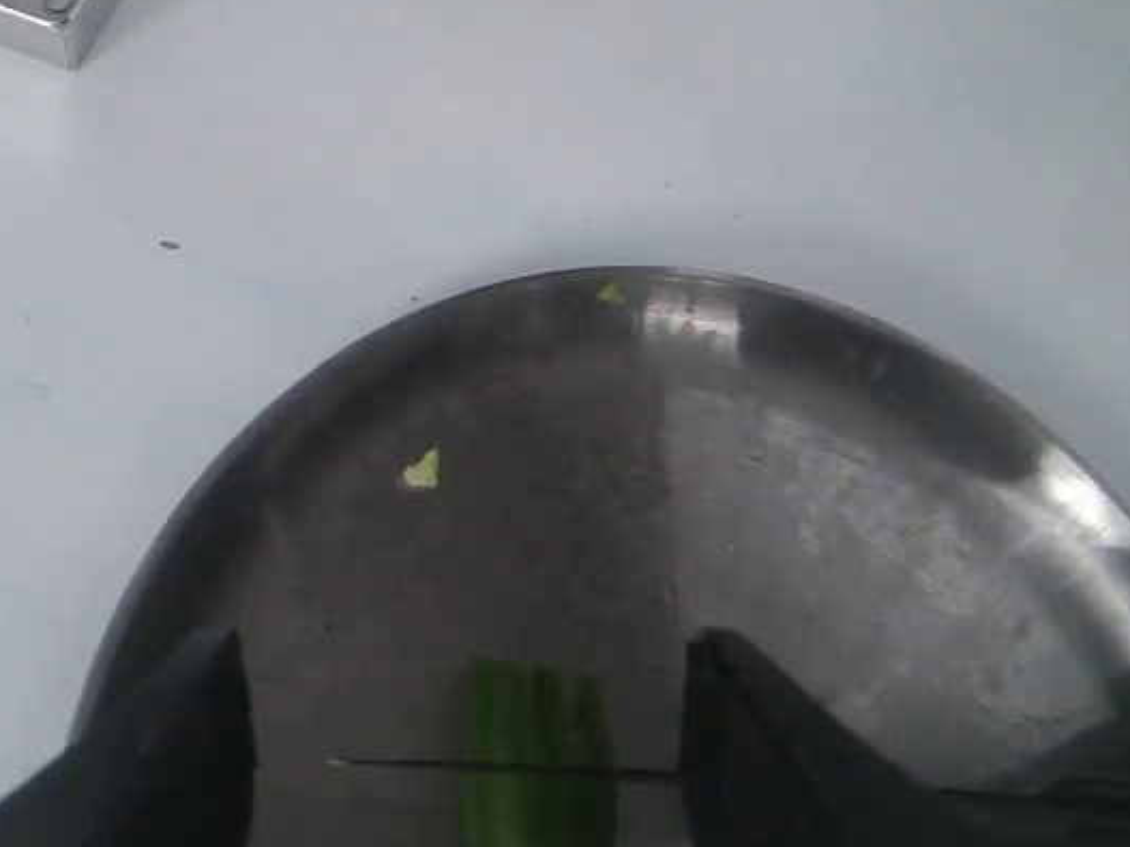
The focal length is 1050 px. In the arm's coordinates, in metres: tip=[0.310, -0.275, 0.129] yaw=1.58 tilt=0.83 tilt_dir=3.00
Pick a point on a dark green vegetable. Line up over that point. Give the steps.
Dark green vegetable: pixel (539, 805)
Spot straight below the gripper: (373, 817)
Gap right in the picture ≈ 0.029 m
Gap up in the picture ≈ 0.001 m
Picture right, in the arm's axes = (cos(yaw), sin(yaw)) = (cos(1.58), sin(1.58)) = (-0.009, 1.000)
Picture up, in the arm's axes = (-sin(yaw), cos(yaw)) = (-1.000, -0.009)
Move = gap right · picture right + gap up · picture up = 0.029 · (-0.009, 1.000) + 0.001 · (-1.000, -0.009) = (-0.001, 0.029) m
Goal = tip + move = (0.310, -0.275) + (-0.001, 0.029) = (0.309, -0.246) m
Distance to move = √((-0.001)² + 0.029²) = 0.029 m
Already lined up (within 0.02 m)? 0.029 ≥ 0.02, so no
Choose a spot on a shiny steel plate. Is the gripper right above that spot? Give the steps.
Shiny steel plate: pixel (824, 451)
Spot straight below the gripper: (373, 817)
Gap right in the picture ≈ 0.111 m
Gap up in the picture ≈ 0.090 m
Picture right, in the arm's axes = (cos(yaw), sin(yaw)) = (cos(1.58), sin(1.58)) = (-0.009, 1.000)
Picture up, in the arm's axes = (-sin(yaw), cos(yaw)) = (-1.000, -0.009)
Move = gap right · picture right + gap up · picture up = 0.111 · (-0.009, 1.000) + 0.090 · (-1.000, -0.009) = (-0.091, 0.110) m
Goal = tip + move = (0.310, -0.275) + (-0.091, 0.110) = (0.219, -0.165) m
Distance to move = √((-0.091)² + 0.110²) = 0.143 m
Lined up (within 0.02 m)? 0.143 ≥ 0.02, so no
